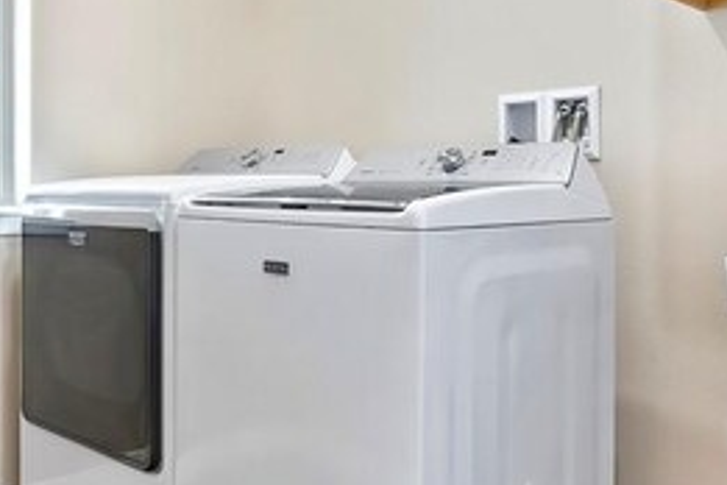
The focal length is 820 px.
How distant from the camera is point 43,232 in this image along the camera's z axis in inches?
79.3

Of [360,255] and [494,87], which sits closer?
[360,255]

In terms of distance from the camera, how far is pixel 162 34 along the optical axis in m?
2.50

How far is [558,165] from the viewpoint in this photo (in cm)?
164

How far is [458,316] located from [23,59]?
1.53 metres

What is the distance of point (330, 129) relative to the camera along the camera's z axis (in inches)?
97.6

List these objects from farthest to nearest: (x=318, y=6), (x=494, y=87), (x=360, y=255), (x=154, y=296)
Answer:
(x=318, y=6)
(x=494, y=87)
(x=154, y=296)
(x=360, y=255)

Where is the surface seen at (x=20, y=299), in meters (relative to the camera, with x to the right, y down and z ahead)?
(-0.93, 0.15, 2.20)

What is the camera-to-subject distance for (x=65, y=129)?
2270 millimetres

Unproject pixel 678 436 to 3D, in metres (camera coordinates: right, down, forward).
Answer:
(0.68, 0.41, 1.85)

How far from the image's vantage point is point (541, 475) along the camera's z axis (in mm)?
1511

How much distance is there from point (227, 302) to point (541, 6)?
1.06 metres

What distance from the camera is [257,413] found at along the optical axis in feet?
4.87

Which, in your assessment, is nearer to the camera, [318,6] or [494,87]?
[494,87]

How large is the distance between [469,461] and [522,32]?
1119 mm

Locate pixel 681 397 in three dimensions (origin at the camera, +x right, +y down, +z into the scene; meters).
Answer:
(0.68, 0.33, 1.84)

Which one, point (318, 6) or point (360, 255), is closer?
point (360, 255)

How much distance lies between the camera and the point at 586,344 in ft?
5.33

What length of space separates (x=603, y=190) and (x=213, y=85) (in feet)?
4.59

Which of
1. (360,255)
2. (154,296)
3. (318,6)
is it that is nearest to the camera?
(360,255)

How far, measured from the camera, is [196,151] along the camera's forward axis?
2601 mm

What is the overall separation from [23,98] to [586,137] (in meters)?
1.48

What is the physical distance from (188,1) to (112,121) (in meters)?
0.48
